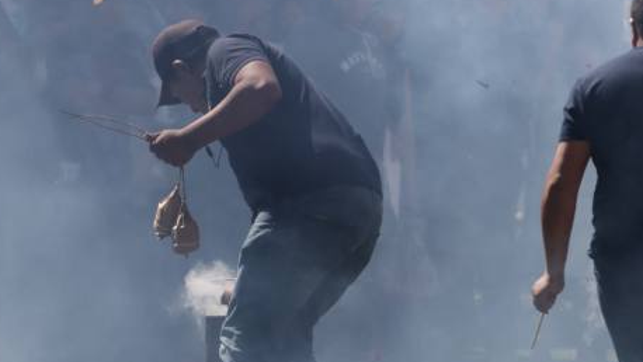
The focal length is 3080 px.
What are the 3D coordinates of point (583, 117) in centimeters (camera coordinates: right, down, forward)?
(88, -21, 1041)

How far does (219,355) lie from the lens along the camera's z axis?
1246cm

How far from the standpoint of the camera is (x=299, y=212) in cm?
1136

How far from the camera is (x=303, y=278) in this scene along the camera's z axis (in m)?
11.5

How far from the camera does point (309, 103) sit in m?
11.6

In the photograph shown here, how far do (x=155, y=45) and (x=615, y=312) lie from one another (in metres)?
2.33

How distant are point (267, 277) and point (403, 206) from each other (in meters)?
9.32

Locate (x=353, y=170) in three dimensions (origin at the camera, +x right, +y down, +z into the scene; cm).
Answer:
(12, -4, 1154)

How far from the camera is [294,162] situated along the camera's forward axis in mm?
11431

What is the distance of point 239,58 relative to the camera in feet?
36.9

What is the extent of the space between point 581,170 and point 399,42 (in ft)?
35.2

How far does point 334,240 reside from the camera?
37.7 ft

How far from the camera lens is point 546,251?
34.1ft

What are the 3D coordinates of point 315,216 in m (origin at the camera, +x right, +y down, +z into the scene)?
(-0.02, 0.13, 11.35)

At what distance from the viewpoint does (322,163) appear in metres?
11.4
